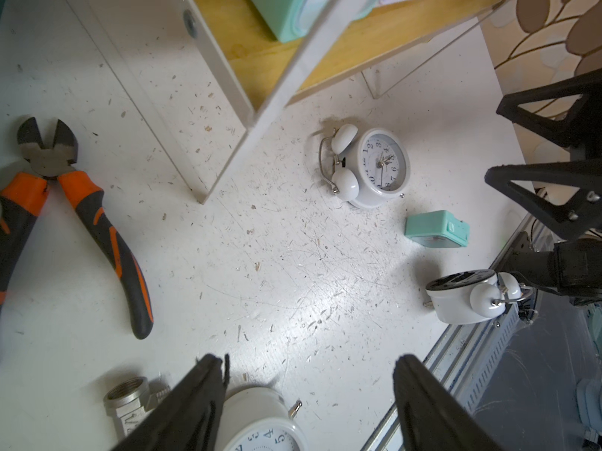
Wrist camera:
Q1. Need depth of the surface at column 112, row 368 from the camera. Answer in a sentence.
A1. Its depth is about 18.7 centimetres.

Q2. Which one is more distant from the lens: the surface at column 261, row 415 or the surface at column 437, row 415? Tell me briefly.
A2. Looks like the surface at column 261, row 415.

Q3. distance camera the surface at column 184, row 113
Tell me briefly.
A3. About 23.1 centimetres from the camera.

Q4. How far into the scene is the surface at column 121, row 401, counting from the camera? Answer in a sentence.
A4. I'd say 17.4 centimetres.

Q5. Going by depth from the camera, is the surface at column 444, row 381 the nearer one relative to the surface at column 380, row 193?
A5. No.

Q6. Between the surface at column 437, row 415 and the surface at column 261, row 415, what's the distance? Answer in a sentence.
A6. They're about 17.4 centimetres apart.

Q7. what is distance between the surface at column 112, row 368 and the surface at column 444, row 381
Tell me briefly.
A7. 39.8 centimetres or so.

